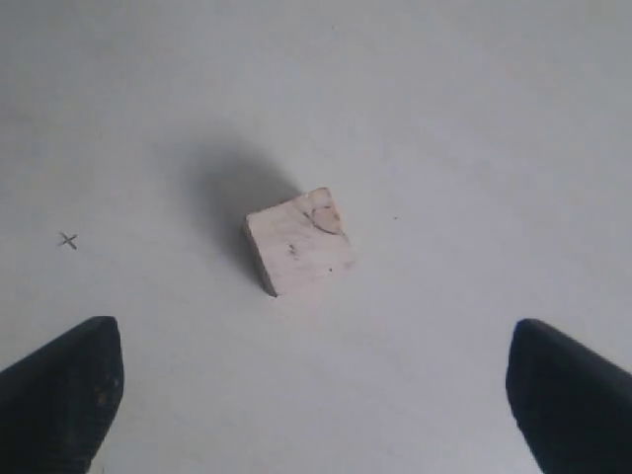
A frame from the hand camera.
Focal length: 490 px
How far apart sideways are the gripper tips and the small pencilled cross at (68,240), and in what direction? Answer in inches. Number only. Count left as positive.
4.5

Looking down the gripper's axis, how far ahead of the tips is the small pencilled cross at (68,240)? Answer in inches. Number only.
4.5

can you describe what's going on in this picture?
a small pale block sits on a plain, light surface, with a soft shadow falling up and to its left. there's a little dark x mark off to the left and a few specks here and there. two dark, blurry gripper fingers poke in at the bottom corners.

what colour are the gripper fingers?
dark grey or black

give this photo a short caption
waiting to be picked up

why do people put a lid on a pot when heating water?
it keeps the heat in so the water boils faster.

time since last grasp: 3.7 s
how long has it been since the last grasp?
3.7 s

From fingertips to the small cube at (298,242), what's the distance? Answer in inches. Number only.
3.8

